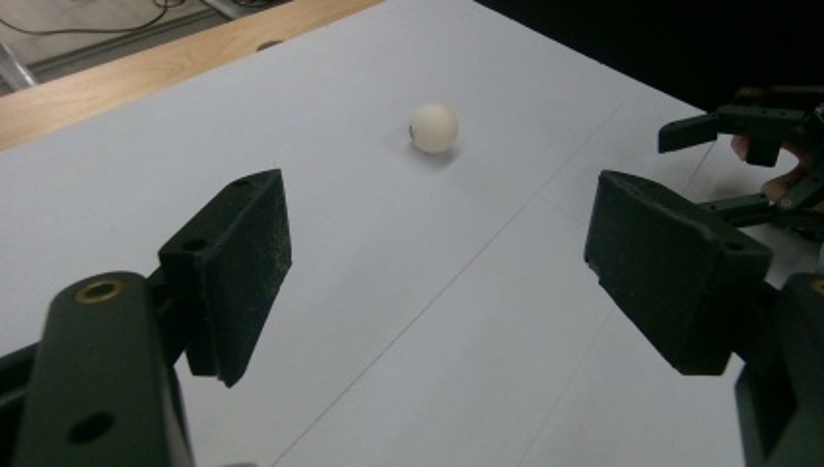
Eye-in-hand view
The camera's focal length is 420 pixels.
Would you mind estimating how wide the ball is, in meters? 0.04 metres
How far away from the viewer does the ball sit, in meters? 0.33 metres
